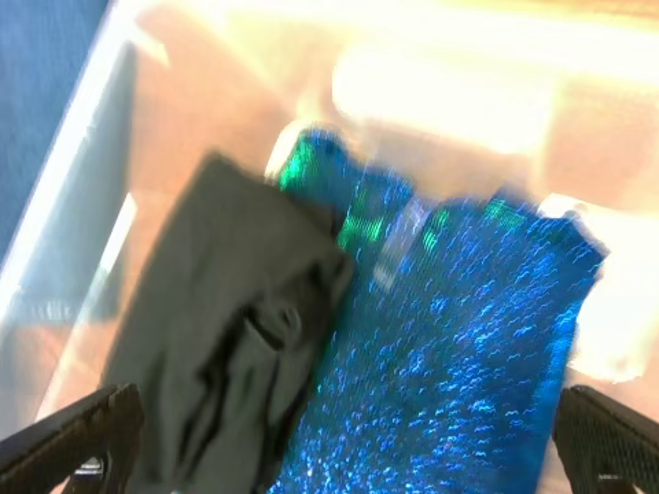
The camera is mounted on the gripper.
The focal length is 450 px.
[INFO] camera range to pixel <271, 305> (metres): 0.20
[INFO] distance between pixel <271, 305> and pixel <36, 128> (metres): 0.26
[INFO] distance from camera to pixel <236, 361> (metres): 0.20
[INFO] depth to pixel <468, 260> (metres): 0.20
